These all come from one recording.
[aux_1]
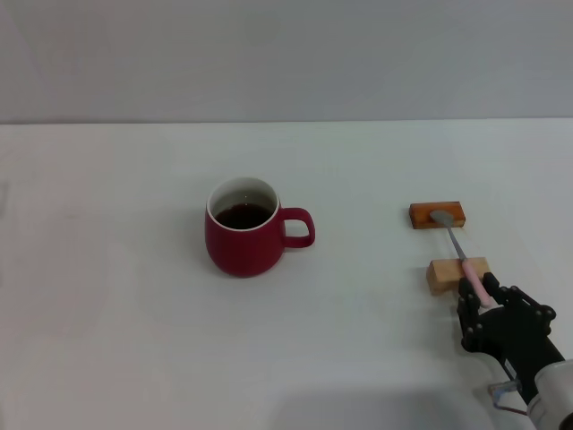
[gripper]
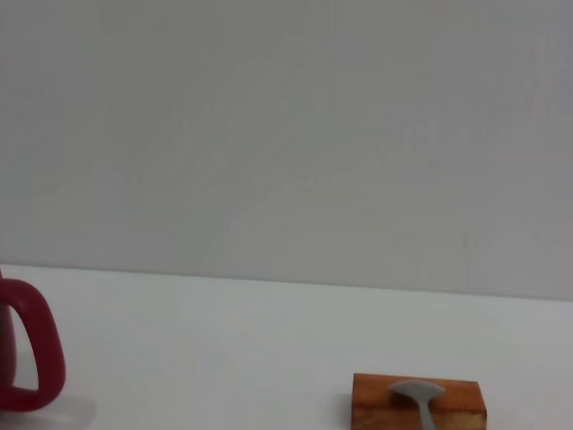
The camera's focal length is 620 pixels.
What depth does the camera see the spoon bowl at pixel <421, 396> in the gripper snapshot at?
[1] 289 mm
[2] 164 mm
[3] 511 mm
[1]
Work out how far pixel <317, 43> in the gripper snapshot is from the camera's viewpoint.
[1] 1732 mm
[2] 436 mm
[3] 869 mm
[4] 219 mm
[2]
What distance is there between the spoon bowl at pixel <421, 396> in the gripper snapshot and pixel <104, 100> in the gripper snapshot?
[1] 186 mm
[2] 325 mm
[2]
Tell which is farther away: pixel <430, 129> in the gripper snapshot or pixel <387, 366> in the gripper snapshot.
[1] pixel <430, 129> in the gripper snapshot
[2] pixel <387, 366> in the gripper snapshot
[1]
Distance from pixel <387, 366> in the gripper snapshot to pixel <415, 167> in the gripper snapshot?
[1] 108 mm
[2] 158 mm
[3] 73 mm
[2]
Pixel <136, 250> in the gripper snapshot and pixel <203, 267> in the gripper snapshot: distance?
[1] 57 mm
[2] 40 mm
[1]
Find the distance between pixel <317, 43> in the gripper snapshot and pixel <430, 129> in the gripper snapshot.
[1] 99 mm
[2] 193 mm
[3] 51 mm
[1]
